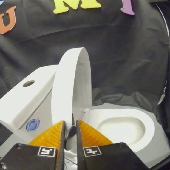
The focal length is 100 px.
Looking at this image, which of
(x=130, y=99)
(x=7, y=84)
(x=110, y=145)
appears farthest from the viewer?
(x=130, y=99)

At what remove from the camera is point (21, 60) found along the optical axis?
2.578 feet

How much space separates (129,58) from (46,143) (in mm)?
992

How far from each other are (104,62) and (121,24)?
47.0cm

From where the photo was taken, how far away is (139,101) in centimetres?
100.6

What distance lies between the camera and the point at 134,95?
1054mm

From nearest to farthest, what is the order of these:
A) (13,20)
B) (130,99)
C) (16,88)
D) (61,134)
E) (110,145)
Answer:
(110,145), (61,134), (16,88), (13,20), (130,99)

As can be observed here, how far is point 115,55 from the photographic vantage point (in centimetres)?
85.1

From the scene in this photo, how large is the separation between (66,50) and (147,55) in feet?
2.593

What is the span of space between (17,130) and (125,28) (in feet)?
3.372

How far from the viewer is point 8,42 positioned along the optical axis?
2.104 ft

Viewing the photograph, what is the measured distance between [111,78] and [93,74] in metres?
0.210

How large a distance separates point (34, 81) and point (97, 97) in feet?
3.185

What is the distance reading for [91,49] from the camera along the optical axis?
32.27 inches

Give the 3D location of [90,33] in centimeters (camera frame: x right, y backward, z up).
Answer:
(6.6, -71.7, 50.2)

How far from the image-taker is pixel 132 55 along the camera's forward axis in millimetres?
824

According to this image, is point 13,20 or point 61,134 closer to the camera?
point 61,134

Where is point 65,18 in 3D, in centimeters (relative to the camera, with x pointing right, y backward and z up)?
(-14.2, -60.0, 64.5)

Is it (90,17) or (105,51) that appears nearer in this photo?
(90,17)

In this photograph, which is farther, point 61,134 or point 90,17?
point 90,17

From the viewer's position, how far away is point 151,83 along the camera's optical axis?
0.860 m

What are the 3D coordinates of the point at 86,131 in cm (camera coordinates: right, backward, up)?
(0.4, -10.6, -6.6)

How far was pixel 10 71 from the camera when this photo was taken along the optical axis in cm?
80.6
